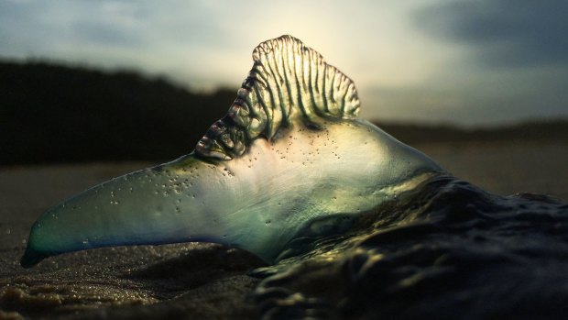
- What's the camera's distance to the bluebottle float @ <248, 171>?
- About 142 millimetres
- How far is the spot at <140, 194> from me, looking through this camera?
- About 142 millimetres
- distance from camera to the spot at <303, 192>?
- About 144 millimetres
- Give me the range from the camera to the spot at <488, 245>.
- About 126 millimetres
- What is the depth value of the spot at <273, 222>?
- About 144 millimetres
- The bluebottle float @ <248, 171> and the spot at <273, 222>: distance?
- About 9 millimetres
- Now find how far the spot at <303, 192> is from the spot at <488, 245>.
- About 31 millimetres
